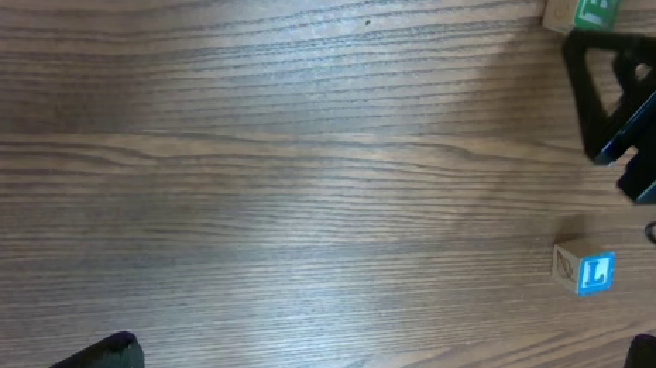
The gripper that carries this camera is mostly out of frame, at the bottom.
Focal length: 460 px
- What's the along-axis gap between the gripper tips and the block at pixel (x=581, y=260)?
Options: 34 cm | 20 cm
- 20 cm
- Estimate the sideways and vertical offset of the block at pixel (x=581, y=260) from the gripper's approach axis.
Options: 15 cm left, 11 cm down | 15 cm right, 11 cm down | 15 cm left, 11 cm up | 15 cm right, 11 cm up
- 15 cm right, 11 cm down
